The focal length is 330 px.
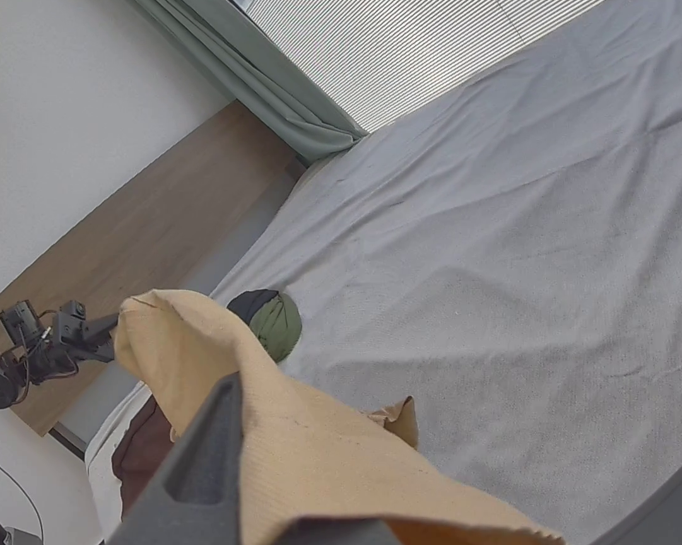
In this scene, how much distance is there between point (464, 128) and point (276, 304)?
23.15 inches

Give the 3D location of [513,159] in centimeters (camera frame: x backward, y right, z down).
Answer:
(-52.5, 30.3, -17.5)

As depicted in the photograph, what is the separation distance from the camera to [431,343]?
400 mm

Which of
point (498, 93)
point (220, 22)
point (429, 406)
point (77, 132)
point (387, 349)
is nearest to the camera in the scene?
point (429, 406)

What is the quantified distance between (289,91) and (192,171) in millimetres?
526

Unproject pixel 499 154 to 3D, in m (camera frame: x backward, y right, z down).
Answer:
(-0.562, 0.297, -0.197)

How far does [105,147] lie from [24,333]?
880 mm

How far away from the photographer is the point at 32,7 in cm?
65.9

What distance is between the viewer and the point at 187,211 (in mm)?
1084

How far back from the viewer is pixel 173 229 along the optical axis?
3.406 ft

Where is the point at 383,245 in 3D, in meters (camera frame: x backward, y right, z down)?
(-0.621, 0.080, -0.049)

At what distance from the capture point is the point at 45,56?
732mm

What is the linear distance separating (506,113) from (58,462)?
1.516m

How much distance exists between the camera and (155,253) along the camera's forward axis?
98.4 centimetres

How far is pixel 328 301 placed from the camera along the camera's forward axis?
0.609m

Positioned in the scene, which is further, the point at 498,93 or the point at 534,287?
the point at 498,93

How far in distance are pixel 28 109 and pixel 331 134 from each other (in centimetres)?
120.9

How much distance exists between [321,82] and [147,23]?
2.999 feet

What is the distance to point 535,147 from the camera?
0.501 m

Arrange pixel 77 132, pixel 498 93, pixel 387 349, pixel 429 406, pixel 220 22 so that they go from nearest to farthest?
pixel 429 406 < pixel 387 349 < pixel 498 93 < pixel 77 132 < pixel 220 22

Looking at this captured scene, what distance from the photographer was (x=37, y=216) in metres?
0.743

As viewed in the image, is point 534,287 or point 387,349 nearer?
point 534,287

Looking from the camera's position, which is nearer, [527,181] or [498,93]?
[527,181]
